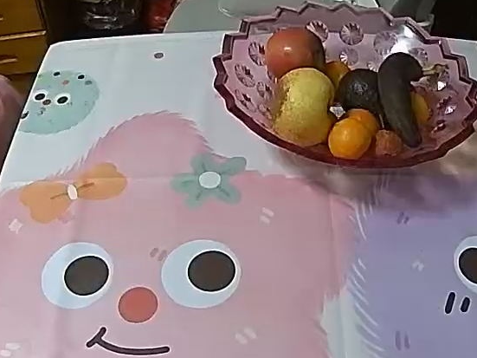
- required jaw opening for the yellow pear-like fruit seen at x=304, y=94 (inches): 2.0
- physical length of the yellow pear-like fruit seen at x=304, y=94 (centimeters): 7.3
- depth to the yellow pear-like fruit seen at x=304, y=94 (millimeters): 472
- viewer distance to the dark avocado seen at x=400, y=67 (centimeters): 51.6
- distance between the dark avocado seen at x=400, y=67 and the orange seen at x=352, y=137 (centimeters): 11.3
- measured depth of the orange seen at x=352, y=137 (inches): 18.8
